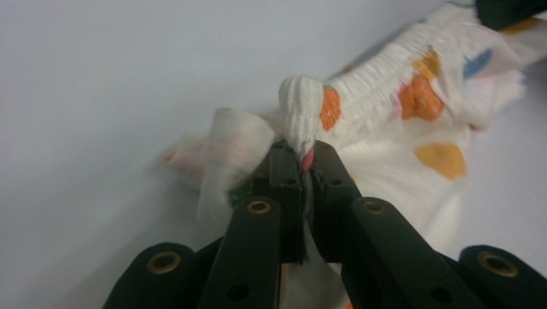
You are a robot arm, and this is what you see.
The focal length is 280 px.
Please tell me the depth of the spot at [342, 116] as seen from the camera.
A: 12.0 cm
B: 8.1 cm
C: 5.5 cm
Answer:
A: 12.0 cm
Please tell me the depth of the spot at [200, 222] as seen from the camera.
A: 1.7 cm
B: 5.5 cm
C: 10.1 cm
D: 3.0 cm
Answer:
C: 10.1 cm
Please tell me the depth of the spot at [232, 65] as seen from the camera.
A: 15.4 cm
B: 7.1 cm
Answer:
A: 15.4 cm
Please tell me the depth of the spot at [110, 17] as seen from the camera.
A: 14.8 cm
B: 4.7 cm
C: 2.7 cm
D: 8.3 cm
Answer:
A: 14.8 cm
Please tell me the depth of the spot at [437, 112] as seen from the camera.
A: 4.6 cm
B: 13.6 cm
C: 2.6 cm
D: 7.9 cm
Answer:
B: 13.6 cm
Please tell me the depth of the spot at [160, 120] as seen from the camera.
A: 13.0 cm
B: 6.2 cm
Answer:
A: 13.0 cm
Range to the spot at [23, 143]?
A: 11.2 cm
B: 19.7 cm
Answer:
A: 11.2 cm
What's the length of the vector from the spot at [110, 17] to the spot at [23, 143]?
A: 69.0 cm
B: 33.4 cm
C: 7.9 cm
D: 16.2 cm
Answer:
C: 7.9 cm
